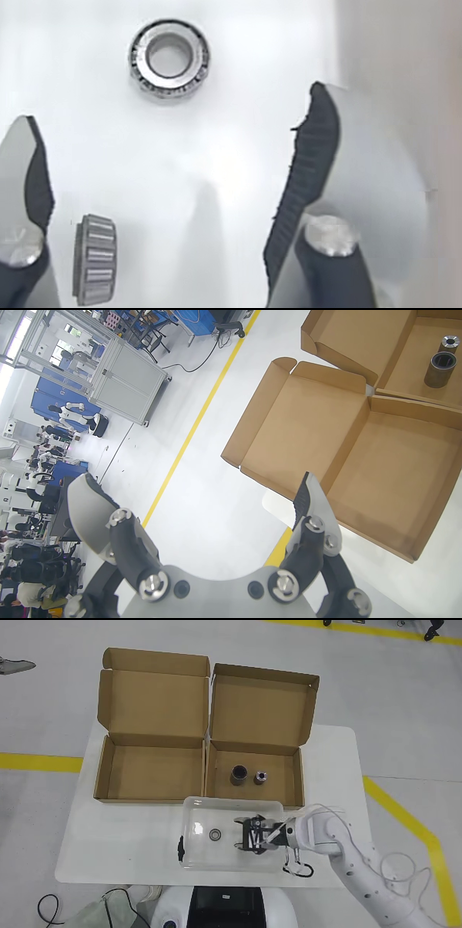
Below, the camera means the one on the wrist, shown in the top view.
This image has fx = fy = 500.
breadth of the flat-lying bearing at (172, 58) = 1.5 inches.
range the flat-lying bearing at (172, 58) to the on-edge bearing at (94, 257) = 3.8 inches.
less depth (the flat-lying bearing at (172, 58) vs the on-edge bearing at (94, 257)) = The on-edge bearing.
